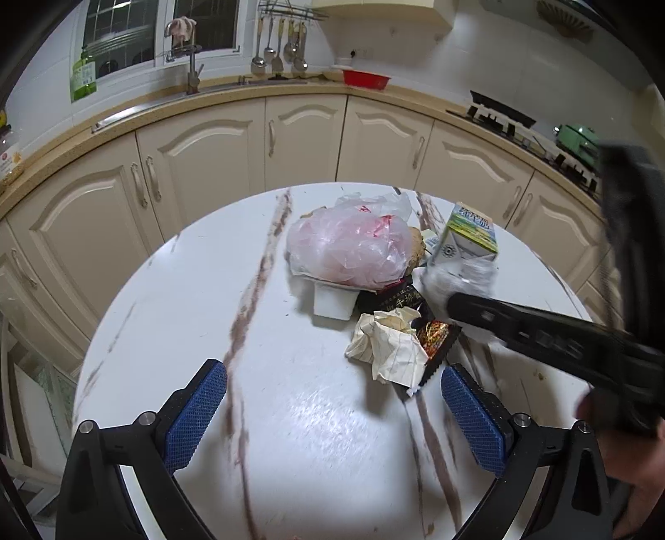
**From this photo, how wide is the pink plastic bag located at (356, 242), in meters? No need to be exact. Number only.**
0.09

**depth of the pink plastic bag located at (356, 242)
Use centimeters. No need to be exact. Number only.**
17

